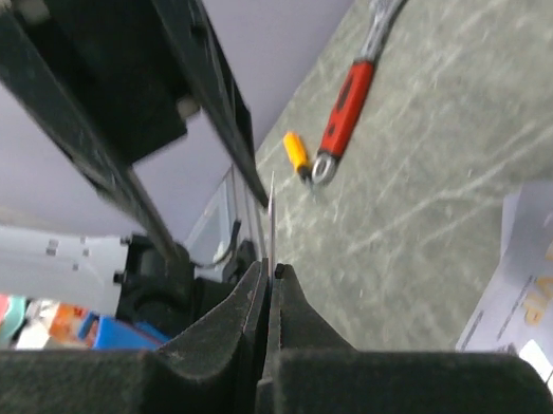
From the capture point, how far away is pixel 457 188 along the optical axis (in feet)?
1.038

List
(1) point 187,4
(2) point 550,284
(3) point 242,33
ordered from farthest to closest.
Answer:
(3) point 242,33 > (2) point 550,284 > (1) point 187,4

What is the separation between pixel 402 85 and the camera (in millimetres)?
419

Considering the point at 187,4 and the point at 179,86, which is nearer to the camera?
the point at 187,4

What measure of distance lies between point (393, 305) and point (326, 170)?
0.180 metres

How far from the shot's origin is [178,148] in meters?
0.719

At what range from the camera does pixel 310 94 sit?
1.951 feet

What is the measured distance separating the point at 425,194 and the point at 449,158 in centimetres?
3.1

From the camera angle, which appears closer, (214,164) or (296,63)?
(296,63)

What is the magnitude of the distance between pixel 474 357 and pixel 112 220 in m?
0.791

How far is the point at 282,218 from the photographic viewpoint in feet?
1.765

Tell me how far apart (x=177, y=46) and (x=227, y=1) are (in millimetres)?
432

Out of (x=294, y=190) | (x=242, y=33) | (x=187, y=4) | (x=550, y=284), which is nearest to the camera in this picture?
(x=187, y=4)

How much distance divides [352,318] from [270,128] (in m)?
0.402

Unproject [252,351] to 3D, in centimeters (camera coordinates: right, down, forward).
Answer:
(-0.4, 2.5, 8.0)

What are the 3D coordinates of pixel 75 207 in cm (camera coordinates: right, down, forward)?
(-32.3, 0.1, 74.6)

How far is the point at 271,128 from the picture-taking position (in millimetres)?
671

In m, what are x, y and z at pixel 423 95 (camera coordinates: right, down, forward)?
(0.125, -0.095, 0.387)

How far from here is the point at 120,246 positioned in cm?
45.3

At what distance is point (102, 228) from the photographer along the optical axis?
78.0cm

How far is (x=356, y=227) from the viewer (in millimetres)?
403

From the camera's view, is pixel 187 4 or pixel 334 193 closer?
pixel 187 4

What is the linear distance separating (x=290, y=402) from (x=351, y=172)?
1.381 ft
